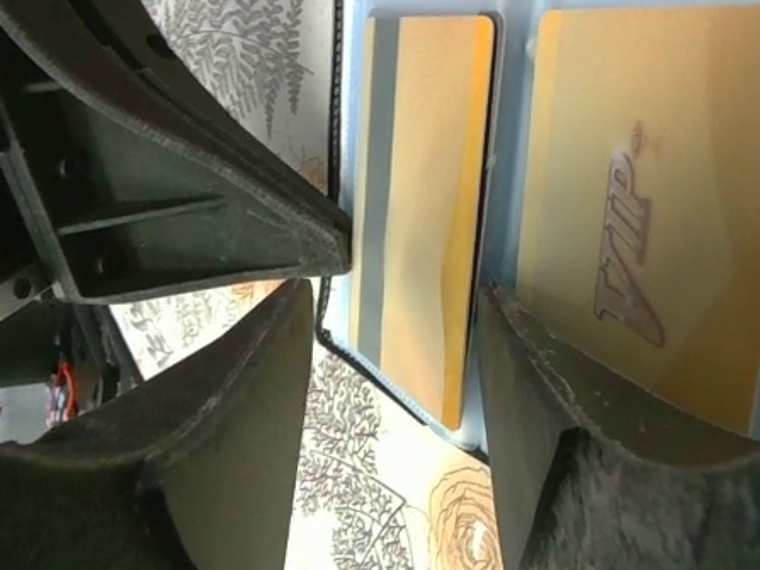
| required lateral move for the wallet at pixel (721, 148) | Right |
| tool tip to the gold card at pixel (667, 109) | 6.6 cm |
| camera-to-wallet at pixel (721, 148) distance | 10.4 cm |
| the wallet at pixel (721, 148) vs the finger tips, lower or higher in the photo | Higher |
